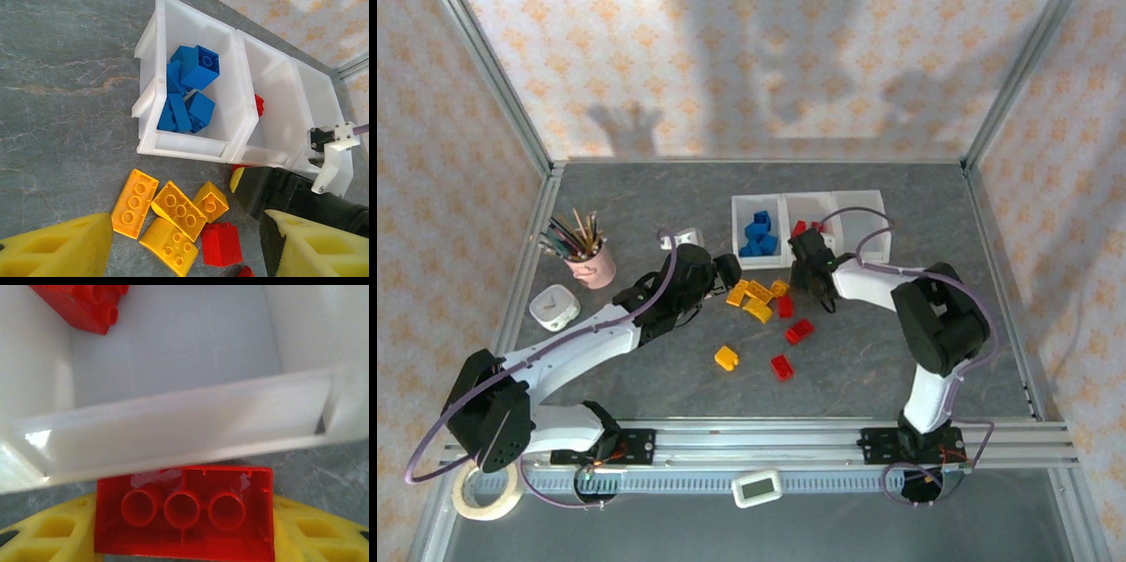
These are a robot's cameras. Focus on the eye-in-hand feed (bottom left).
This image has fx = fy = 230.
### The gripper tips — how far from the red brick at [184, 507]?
1.1 cm

